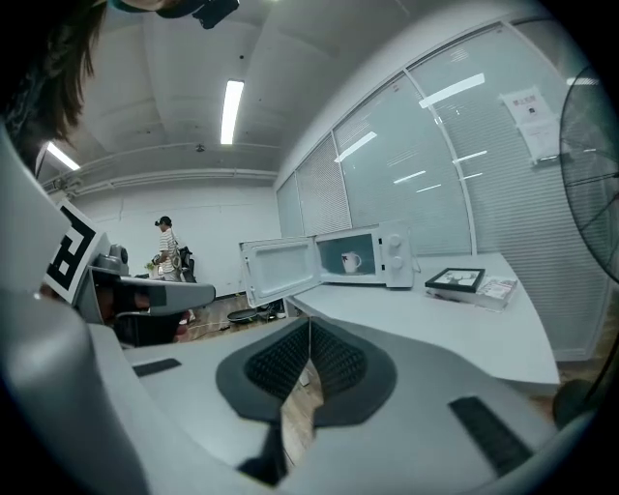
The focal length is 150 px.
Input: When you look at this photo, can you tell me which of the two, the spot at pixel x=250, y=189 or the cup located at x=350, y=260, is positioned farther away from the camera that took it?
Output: The spot at pixel x=250, y=189.
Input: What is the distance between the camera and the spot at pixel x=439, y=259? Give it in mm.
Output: About 761 mm.
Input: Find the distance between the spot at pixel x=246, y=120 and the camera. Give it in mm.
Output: About 2192 mm.
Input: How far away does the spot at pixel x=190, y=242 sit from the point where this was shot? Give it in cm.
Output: About 255.7 cm.
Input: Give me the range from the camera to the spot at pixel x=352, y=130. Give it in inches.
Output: About 52.6 in.
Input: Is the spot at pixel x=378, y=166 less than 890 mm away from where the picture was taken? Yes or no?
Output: No.
